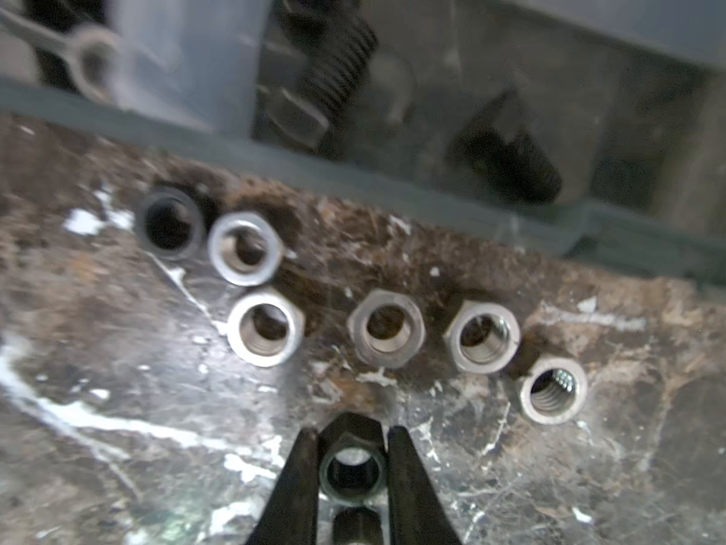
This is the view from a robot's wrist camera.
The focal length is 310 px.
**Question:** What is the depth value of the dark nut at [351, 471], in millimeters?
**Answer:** The dark nut at [351, 471] sits about 99 mm away.

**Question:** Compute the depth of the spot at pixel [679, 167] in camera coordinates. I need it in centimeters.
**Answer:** Close to 10.6 cm.

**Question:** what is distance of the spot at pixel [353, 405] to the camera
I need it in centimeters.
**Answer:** 11.6 cm.

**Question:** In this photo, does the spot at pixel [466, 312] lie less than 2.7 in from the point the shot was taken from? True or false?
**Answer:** False.

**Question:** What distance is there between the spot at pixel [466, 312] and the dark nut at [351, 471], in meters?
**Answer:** ~0.060 m

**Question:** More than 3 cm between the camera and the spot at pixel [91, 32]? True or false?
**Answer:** True.

